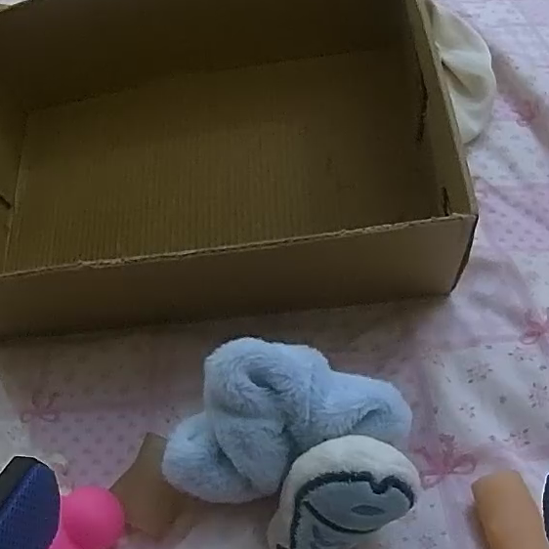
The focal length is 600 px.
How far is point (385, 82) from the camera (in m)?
0.364
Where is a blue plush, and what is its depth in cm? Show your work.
Location: (274, 401)
Endpoints: (260, 497), (325, 358)
Apparent size = sqrt((325 - 260)^2 + (497 - 358)^2) = 153 px
Physical size ≈ 5.6 cm
Depth = focal length * physical size / apparent size = 600 * 5.6 / 153 = 22.0 cm
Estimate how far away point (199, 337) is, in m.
0.309
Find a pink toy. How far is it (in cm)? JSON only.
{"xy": [91, 512], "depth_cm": 22.2}
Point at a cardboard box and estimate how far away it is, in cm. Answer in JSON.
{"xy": [221, 132], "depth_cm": 36.9}
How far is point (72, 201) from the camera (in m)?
0.367
